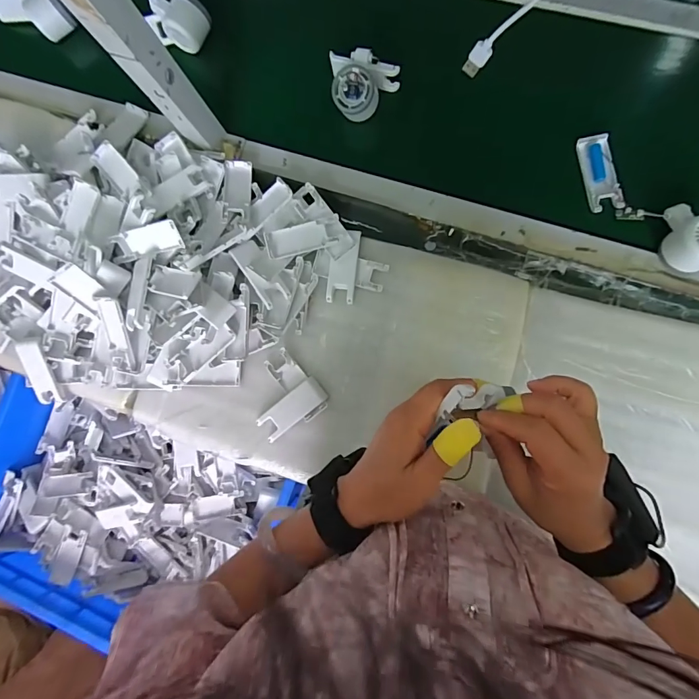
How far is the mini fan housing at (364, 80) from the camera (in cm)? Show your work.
Edges: (360, 47), (360, 122)
Physical size ≈ 10.9 cm
Size in pixels = 122 - 47 = 75 px
Focal length ≈ 400 px
Depth = focal length · physical size / size in pixels = 400 · 10.9 / 75 = 58.1 cm
